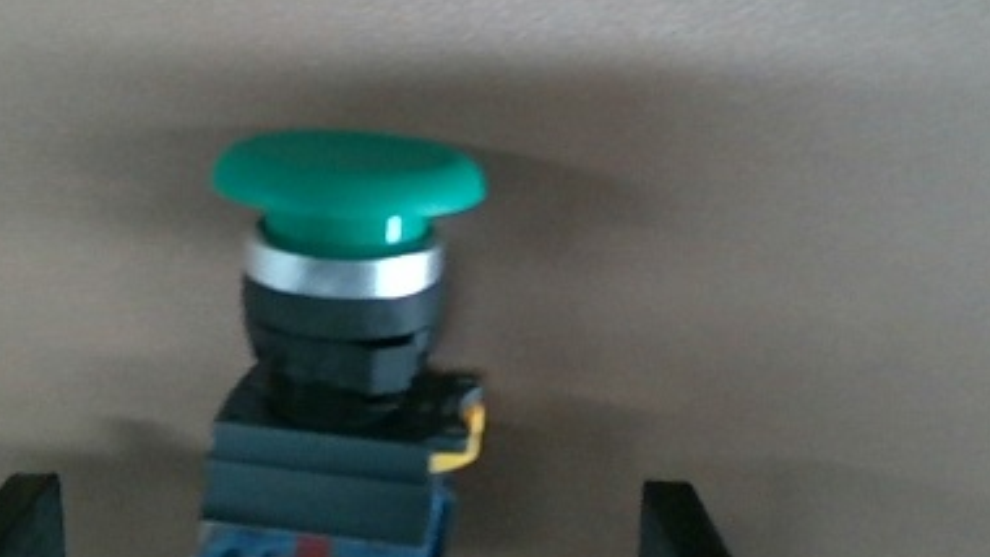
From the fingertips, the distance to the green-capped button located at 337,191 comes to 6 cm.
